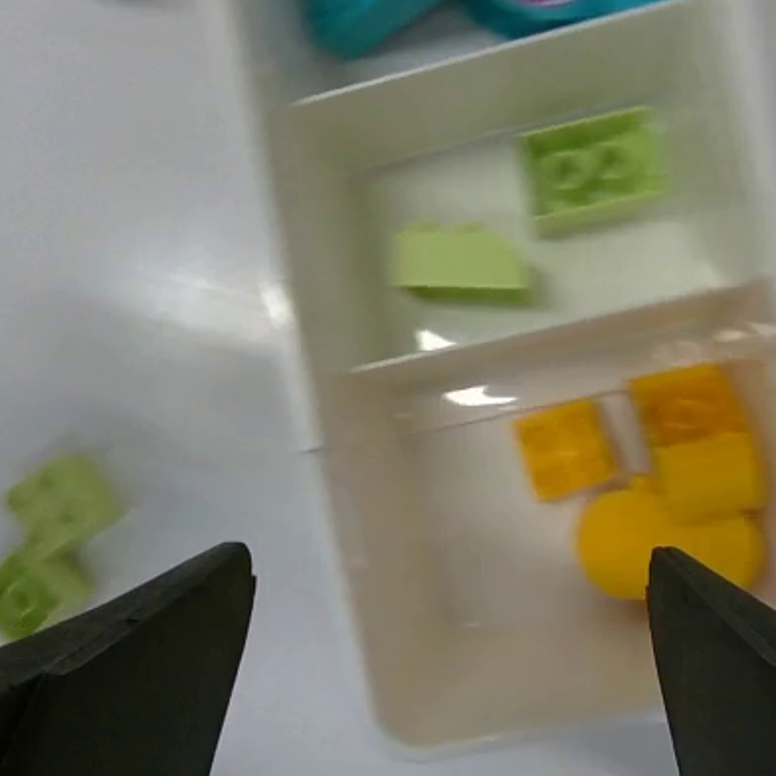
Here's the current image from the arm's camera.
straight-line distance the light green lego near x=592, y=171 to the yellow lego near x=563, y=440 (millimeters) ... 96
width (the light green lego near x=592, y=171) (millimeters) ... 49
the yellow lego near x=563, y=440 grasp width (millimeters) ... 30
